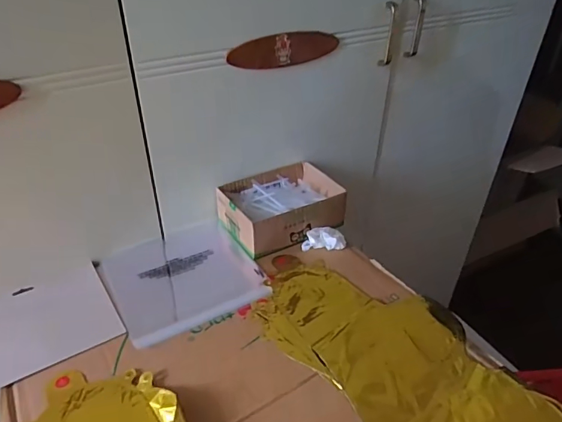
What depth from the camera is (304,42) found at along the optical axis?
678 mm

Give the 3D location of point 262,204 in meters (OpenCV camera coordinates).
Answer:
(-0.031, -0.010, 0.723)

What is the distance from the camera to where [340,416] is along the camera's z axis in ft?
1.552

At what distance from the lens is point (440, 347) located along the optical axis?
0.552 meters

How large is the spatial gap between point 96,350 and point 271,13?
1.952ft

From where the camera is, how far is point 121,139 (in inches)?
26.61

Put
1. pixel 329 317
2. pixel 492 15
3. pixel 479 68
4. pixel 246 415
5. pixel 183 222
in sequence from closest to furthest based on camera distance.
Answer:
pixel 246 415, pixel 329 317, pixel 183 222, pixel 492 15, pixel 479 68

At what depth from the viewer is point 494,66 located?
1.223 m

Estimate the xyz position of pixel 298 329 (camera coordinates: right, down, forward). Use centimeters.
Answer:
(2.3, 15.6, 57.2)

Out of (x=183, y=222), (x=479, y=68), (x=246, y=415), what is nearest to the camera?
(x=246, y=415)

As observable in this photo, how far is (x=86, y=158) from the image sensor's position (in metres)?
0.660

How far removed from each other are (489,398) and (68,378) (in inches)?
18.96

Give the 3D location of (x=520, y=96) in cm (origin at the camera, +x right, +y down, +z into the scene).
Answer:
(62.7, -29.8, 114.2)

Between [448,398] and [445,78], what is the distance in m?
1.184

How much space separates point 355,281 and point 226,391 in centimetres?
25.7

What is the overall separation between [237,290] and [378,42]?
49.0 centimetres

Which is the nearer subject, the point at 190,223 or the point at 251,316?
the point at 251,316

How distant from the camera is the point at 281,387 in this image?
0.498m

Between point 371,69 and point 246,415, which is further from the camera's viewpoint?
point 371,69

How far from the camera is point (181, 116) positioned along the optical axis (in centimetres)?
71.0

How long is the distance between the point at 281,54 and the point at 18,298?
52.1 cm

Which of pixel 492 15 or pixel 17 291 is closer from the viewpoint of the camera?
pixel 17 291

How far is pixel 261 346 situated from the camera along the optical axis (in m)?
0.548
